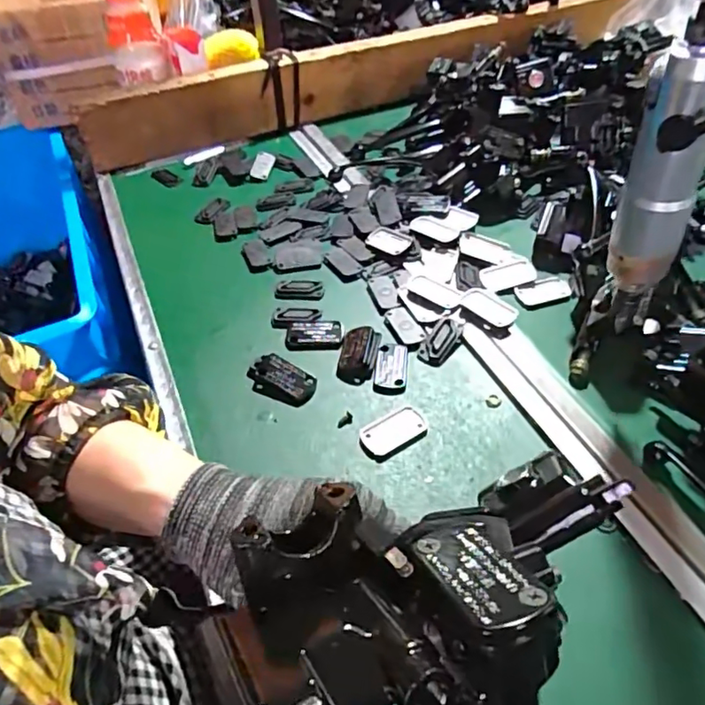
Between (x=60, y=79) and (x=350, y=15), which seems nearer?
(x=60, y=79)

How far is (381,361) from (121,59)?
21.39 inches

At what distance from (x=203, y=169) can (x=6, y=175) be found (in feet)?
1.309

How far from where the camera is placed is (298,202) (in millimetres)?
673

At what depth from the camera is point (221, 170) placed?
72.7 centimetres

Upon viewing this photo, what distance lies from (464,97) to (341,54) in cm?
19.3

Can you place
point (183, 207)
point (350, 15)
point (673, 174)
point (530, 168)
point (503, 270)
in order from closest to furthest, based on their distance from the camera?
1. point (673, 174)
2. point (503, 270)
3. point (530, 168)
4. point (183, 207)
5. point (350, 15)

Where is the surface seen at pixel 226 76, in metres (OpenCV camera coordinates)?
(-0.164, -0.358, 0.732)

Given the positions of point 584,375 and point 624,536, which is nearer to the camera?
point 624,536

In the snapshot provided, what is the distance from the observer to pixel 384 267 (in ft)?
1.879

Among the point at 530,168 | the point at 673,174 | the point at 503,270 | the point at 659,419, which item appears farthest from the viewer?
the point at 530,168

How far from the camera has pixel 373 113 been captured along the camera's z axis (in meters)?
0.813

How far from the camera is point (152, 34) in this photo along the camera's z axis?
72.6cm

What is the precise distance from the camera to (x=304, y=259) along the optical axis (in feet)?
1.923

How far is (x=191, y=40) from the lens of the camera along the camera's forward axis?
2.427ft

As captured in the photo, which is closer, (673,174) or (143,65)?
(673,174)

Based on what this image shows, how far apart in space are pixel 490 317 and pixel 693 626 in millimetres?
270

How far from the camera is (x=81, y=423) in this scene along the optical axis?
0.297 meters

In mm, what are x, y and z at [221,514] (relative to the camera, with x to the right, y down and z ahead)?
(-58, 72, 252)

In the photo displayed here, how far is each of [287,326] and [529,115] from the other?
0.396m

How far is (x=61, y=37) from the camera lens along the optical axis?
78.5 cm

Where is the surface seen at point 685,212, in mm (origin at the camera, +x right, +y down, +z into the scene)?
(197, -83, 333)

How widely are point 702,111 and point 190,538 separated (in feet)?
1.074
